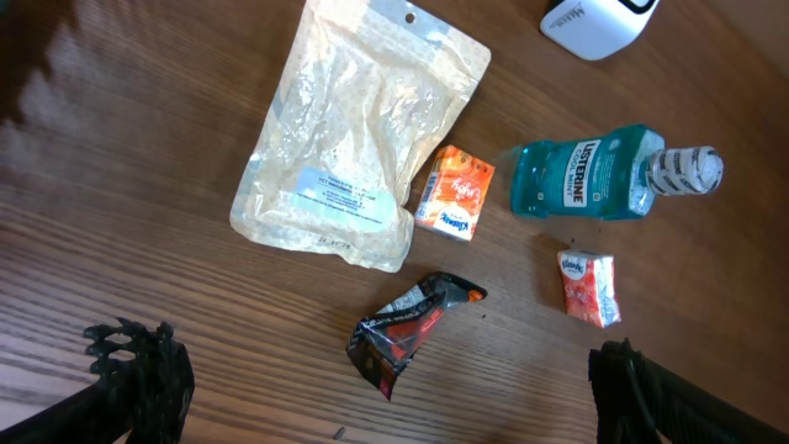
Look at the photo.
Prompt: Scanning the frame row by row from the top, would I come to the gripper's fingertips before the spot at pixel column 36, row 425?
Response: Yes.

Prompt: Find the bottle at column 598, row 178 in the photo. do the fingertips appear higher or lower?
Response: Lower.

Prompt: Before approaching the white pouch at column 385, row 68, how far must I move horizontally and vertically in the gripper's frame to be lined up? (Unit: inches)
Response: Left: 0.3in / up: 1.7in.

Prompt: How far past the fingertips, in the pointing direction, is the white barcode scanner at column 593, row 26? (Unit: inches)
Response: 14.3in.

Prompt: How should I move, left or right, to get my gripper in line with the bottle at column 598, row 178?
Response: Right.

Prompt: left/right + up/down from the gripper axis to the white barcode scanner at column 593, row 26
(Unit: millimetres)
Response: Right: 193mm / up: 74mm.

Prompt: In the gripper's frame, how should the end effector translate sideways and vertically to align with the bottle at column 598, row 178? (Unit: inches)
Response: Right: 6.3in / down: 1.3in.

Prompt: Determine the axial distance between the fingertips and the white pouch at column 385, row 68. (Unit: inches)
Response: 10.7in.

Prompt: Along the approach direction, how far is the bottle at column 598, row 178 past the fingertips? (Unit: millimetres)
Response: 225mm.

